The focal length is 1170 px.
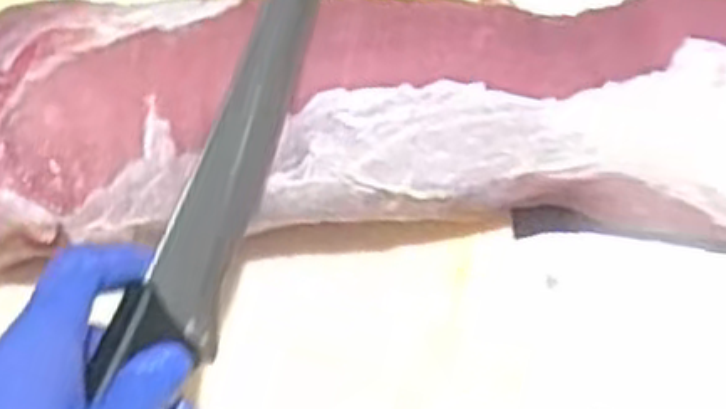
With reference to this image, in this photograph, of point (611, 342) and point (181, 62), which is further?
point (611, 342)

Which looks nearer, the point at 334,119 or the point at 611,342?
the point at 334,119

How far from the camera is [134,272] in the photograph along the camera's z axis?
1.421 feet

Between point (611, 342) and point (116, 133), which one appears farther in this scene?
point (611, 342)

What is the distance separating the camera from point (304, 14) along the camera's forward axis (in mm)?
495

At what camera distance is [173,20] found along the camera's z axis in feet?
1.801

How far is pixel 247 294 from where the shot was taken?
569 mm

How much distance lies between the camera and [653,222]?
0.577 metres

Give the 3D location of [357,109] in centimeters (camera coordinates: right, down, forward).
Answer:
(-0.2, -4.2, 52.4)

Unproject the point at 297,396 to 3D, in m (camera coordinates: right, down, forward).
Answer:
(-0.032, 0.094, 0.569)

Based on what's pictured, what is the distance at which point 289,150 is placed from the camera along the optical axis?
0.525 metres

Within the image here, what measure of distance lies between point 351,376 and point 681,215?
7.04 inches

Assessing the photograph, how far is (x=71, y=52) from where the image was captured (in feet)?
1.782

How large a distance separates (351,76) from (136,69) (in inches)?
3.87

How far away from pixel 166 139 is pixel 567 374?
229mm

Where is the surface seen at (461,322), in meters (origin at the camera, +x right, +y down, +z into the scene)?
(0.049, 0.059, 0.580)

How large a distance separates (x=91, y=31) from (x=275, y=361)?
0.179m

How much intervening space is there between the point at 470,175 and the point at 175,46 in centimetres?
14.7

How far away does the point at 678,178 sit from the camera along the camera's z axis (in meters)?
0.568

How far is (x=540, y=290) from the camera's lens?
0.595 meters

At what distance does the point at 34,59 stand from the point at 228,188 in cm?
13.6
